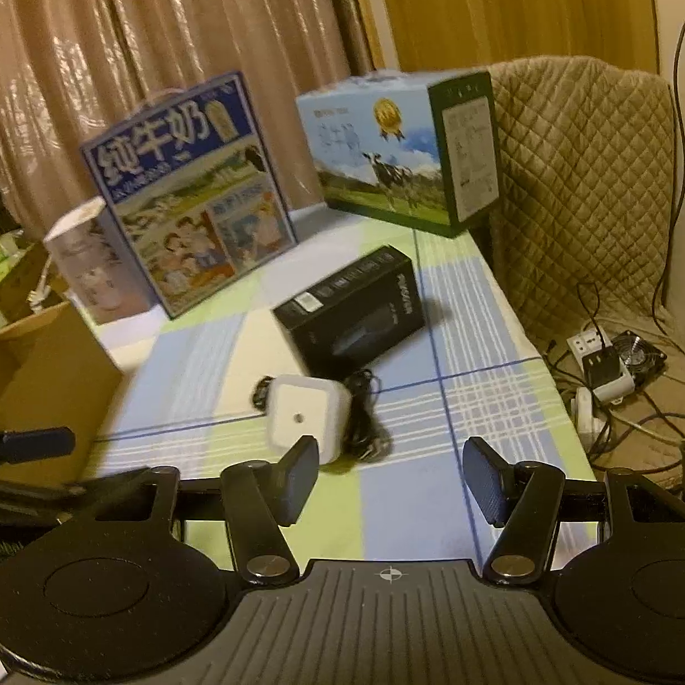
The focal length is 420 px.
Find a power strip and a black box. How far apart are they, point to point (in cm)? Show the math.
Power strip: at (581, 343), depth ~ 67.8 cm
Black box: at (364, 308), depth ~ 36.0 cm
Offset across the image ~ 35.6 cm
Depth offset = 67.8 - 36.0 = 31.8 cm
Straight-line distance = sqrt(offset across the image**2 + depth offset**2) = sqrt(35.6**2 + 31.8**2) = 47.7 cm
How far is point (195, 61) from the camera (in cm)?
110.3
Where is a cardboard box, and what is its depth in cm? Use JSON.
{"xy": [401, 147], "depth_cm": 47.8}
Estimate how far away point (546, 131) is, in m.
0.59
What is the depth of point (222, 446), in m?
0.35
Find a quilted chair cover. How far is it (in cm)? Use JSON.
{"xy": [584, 127], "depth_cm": 58.6}
